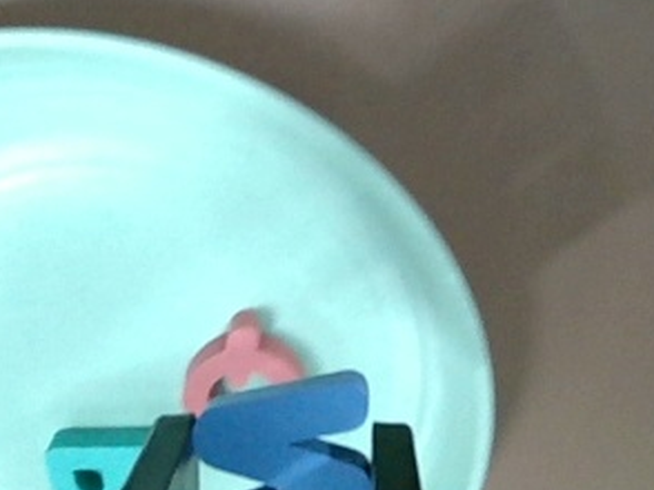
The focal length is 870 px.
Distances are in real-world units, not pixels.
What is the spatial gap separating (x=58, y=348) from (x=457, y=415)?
0.351 feet

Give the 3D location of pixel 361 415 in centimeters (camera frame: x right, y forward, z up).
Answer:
(0.6, 15.2, -2.9)

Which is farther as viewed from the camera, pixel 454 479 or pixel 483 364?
pixel 454 479

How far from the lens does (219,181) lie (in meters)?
0.210

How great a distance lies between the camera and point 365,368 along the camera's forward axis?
0.233 m

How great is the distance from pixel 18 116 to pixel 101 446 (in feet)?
0.306

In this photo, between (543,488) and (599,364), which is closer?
(599,364)

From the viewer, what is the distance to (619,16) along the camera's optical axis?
7.61 inches

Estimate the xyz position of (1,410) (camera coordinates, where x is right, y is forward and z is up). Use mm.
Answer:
(-91, 246, -46)

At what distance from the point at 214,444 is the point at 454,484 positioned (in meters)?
0.092

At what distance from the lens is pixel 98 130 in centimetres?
20.5

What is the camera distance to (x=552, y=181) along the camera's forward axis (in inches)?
8.39

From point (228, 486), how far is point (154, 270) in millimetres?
60

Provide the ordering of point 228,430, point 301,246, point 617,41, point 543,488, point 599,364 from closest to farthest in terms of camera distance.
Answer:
point 228,430 < point 617,41 < point 301,246 < point 599,364 < point 543,488

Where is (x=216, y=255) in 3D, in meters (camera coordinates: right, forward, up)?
(-0.028, 0.220, -0.002)

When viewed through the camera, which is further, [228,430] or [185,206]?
[185,206]

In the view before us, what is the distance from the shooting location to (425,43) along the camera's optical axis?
197 millimetres

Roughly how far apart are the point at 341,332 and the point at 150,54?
0.307 ft

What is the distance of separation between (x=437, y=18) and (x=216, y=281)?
8.6 centimetres

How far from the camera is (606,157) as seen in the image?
0.210 metres

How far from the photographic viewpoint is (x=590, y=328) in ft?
0.764

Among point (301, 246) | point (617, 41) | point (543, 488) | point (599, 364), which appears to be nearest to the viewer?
point (617, 41)

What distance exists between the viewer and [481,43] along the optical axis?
19.7cm
